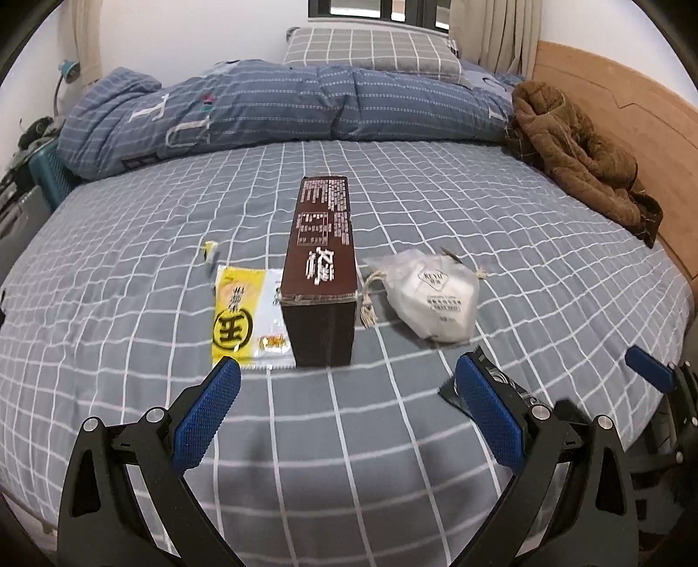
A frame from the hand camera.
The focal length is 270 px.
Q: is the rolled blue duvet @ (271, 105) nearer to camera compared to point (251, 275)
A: No
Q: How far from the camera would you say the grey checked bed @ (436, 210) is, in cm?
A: Around 39.4 centimeters
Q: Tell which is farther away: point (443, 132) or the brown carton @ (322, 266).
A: Point (443, 132)
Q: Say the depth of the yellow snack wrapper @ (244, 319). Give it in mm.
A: Around 225 millimeters
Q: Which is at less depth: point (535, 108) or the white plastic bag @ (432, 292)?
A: The white plastic bag @ (432, 292)
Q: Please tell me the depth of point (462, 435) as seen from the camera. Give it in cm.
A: Around 16.3 centimeters
